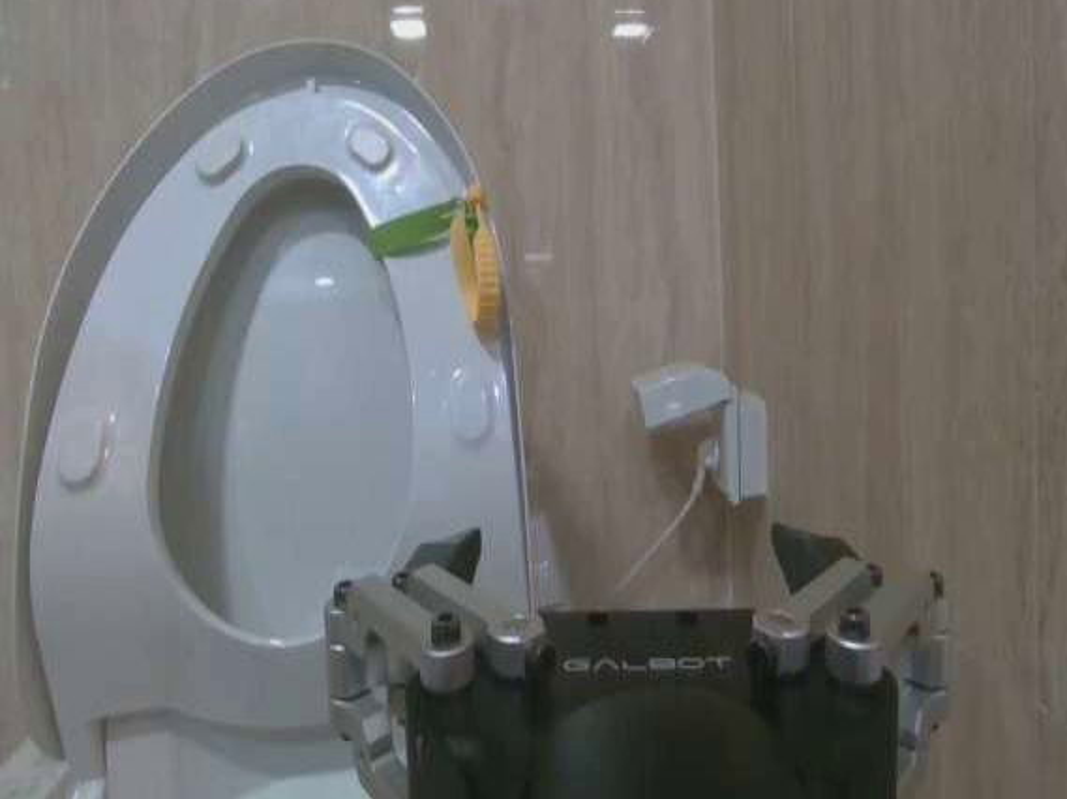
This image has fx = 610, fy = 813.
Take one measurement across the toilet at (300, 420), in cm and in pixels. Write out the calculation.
Actual size ~ 37.1 cm
Edge pixels: (27, 420), (518, 420)
Apparent size = 518 - 27 = 491 px
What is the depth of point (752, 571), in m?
0.75
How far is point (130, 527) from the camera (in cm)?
42.7
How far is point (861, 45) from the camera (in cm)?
47.4
